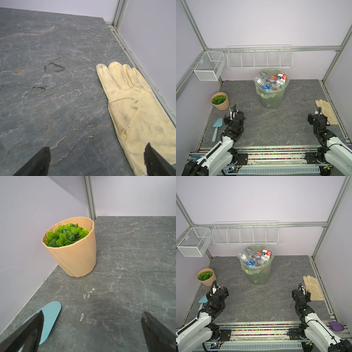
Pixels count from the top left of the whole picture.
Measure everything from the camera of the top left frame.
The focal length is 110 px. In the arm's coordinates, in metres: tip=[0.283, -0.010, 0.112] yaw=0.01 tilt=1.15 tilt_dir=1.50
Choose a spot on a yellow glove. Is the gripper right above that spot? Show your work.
Yellow glove: pixel (133, 111)
Spot straight below the gripper: (84, 168)
Offset right in the image ≈ 0.093 m
Offset up in the image ≈ 0.089 m
Image right, in the arm's axes = (cos(yaw), sin(yaw)) = (cos(0.01), sin(0.01)) = (1.000, 0.010)
Image up, in the arm's axes = (-sin(yaw), cos(yaw)) = (-0.010, 1.000)
Move = offset right × image right + offset up × image up = 0.093 × (1.000, 0.010) + 0.089 × (-0.010, 1.000) = (0.092, 0.090) m
Goal = tip + move = (0.283, -0.010) + (0.092, 0.090) = (0.375, 0.080) m
Distance to move = √(0.092² + 0.090²) = 0.129 m
Lined up (within 0.02 m)? 0.129 ≥ 0.02, so no
